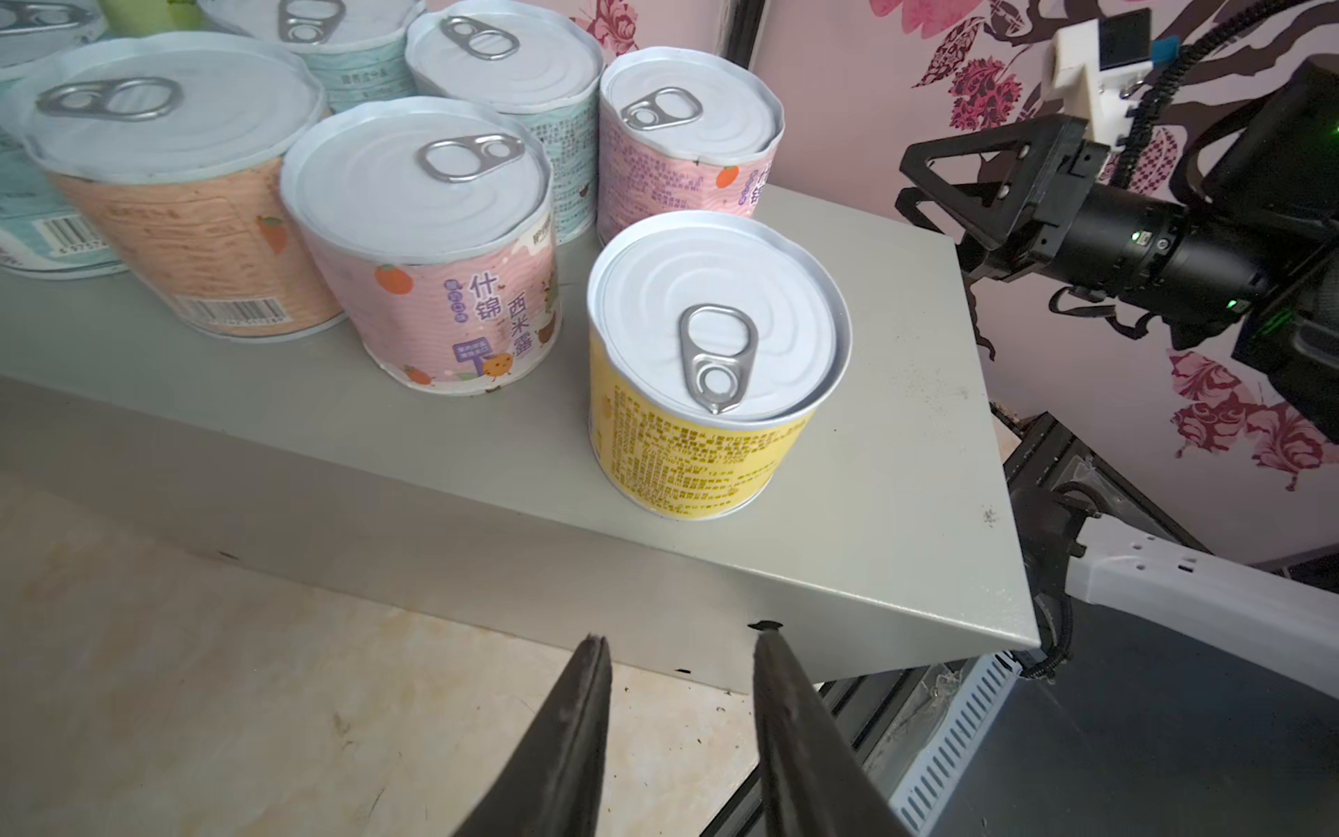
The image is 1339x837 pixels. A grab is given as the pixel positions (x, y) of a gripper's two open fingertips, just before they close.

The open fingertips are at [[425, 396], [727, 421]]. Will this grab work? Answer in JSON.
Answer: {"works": false, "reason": "finger_hits_object"}

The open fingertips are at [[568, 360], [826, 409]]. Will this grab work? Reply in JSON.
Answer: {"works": true}

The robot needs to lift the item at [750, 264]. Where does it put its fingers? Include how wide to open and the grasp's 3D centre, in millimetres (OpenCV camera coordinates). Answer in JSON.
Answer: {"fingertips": [[573, 329], [829, 423]], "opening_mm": 90, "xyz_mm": [7, -7, 156]}

